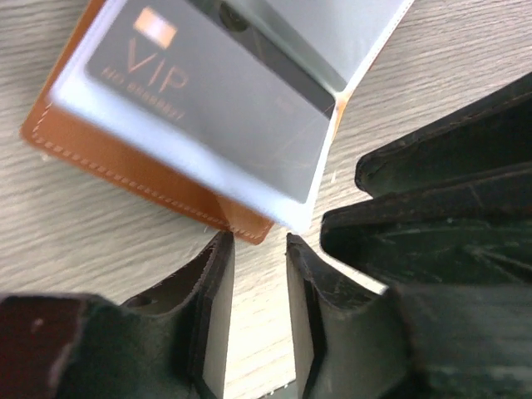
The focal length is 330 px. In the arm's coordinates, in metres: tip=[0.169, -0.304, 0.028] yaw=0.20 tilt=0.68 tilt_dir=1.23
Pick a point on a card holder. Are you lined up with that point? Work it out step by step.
Card holder: at (51, 129)
Spot straight below the gripper: (255, 237)
Offset right in the picture ≈ -0.073 m
Offset up in the picture ≈ 0.053 m
Picture right, in the arm's axes = (cos(yaw), sin(yaw)) = (cos(0.20), sin(0.20)) = (0.980, 0.199)
Picture up, in the arm's axes = (-sin(yaw), cos(yaw)) = (-0.199, 0.980)
Move = offset right × picture right + offset up × picture up = -0.073 × (0.980, 0.199) + 0.053 × (-0.199, 0.980) = (-0.082, 0.037) m
New position = tip + move = (0.169, -0.304) + (-0.082, 0.037) = (0.087, -0.267) m
Length of the move = √((-0.082)² + 0.037²) = 0.090 m
Lined up (within 0.02 m)? 0.090 ≥ 0.02, so no
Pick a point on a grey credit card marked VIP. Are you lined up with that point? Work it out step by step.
Grey credit card marked VIP: at (169, 60)
Spot straight below the gripper: (255, 237)
Offset right in the picture ≈ -0.036 m
Offset up in the picture ≈ 0.074 m
Picture right, in the arm's axes = (cos(yaw), sin(yaw)) = (cos(0.20), sin(0.20)) = (0.980, 0.199)
Picture up, in the arm's axes = (-sin(yaw), cos(yaw)) = (-0.199, 0.980)
Move = offset right × picture right + offset up × picture up = -0.036 × (0.980, 0.199) + 0.074 × (-0.199, 0.980) = (-0.050, 0.065) m
New position = tip + move = (0.169, -0.304) + (-0.050, 0.065) = (0.119, -0.239) m
Length of the move = √((-0.050)² + 0.065²) = 0.082 m
Lined up (within 0.02 m)? 0.082 ≥ 0.02, so no
